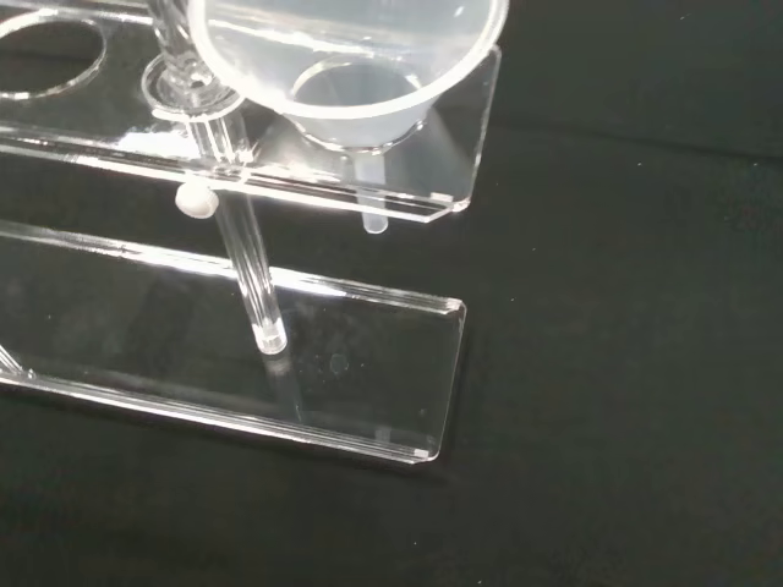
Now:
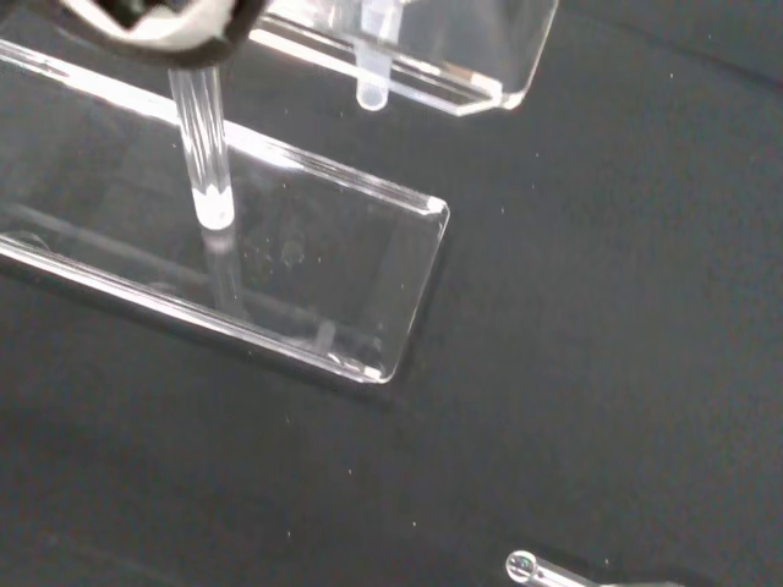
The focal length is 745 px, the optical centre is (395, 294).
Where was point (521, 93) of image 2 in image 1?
[466, 199]
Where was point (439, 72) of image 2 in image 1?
[411, 196]
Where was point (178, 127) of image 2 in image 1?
[235, 279]
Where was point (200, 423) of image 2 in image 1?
[281, 518]
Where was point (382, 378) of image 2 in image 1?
[430, 456]
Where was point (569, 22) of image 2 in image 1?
[543, 138]
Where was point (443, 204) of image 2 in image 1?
[460, 303]
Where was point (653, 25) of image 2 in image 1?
[616, 127]
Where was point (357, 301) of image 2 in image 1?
[400, 395]
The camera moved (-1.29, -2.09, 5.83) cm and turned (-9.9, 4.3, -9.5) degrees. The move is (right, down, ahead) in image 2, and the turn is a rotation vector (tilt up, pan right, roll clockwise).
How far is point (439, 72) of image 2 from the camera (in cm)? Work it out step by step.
Same point in image 1: (411, 196)
Lens distortion: small
With the camera's turn undone = (411, 196) rotated by (9.9, -4.3, 9.5) degrees = (382, 61)
Shift in x = 382 - 439 = -57 px
Pixels from centre = 382 - 395 = -13 px
Depth = (focal length · move right - pixels from centre · move ahead) / shift = (745 · (-1.29) - (-13) · 5.83) / (-57) = (-961.05 - (-75.79)) / (-57) = -885.26 / (-57) = 15.5 cm
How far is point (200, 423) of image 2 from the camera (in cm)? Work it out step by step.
Same point in image 1: (281, 518)
Lens distortion: small
With the camera's turn undone = (281, 518) rotated by (9.9, -4.3, 9.5) degrees = (203, 360)
Shift in y = 360 - 423 = -63 px
Pixels from centre = 360 - 294 = 66 px
Depth = (focal length · move down - pixels from centre · move ahead) / shift = (745 · (-2.09) - 66 · 5.83) / (-63) = (-1557.05 - 384.78) / (-63) = -1941.83 / (-63) = 30.8 cm
